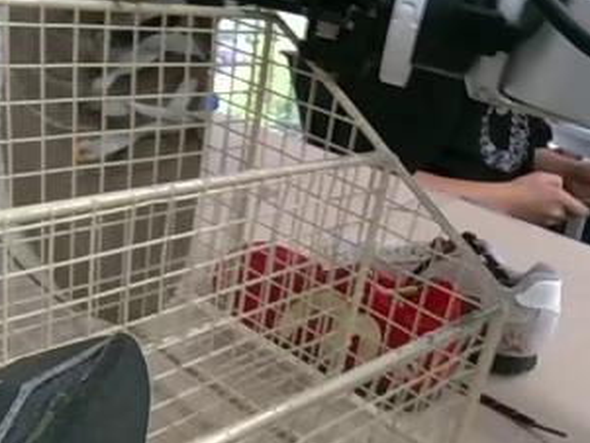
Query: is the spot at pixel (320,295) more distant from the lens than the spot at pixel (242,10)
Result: Yes.
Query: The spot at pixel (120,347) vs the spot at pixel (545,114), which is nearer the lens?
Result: The spot at pixel (120,347).
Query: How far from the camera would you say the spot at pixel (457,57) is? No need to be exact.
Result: 29 centimeters.
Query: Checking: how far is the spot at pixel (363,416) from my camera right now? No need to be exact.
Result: 35 centimeters.
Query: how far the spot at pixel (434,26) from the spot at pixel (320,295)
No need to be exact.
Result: 15 centimeters.
